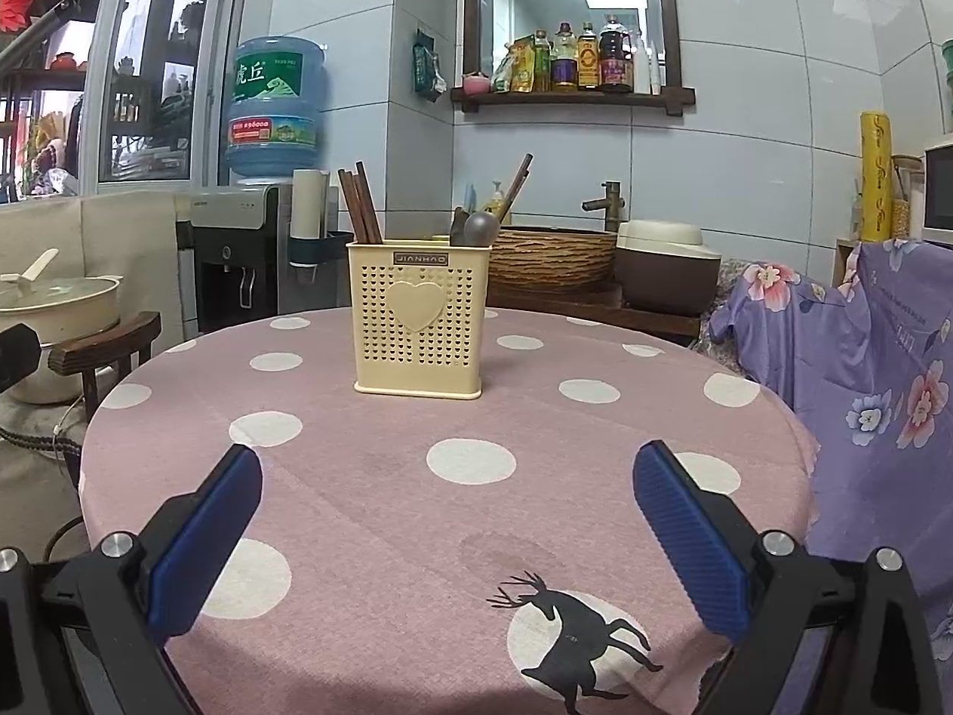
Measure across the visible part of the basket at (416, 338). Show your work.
True span ≈ 13.2 cm
Opposite edges: (352, 314), (482, 321)
Span in pixels = √((482 − 352)² + (321 − 314)²) = 130 px
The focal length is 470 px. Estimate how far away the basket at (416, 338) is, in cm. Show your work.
Depth = focal length × true span ÷ span in pixels = 470 × 13.2 ÷ 130 = 47.7 cm
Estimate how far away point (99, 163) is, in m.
0.900
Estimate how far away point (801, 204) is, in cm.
106.9
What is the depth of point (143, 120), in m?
1.043
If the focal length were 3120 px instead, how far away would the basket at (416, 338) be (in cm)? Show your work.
Depth = focal length × true span ÷ span in pixels = 3120 × 13.2 ÷ 130 = 316.8 cm
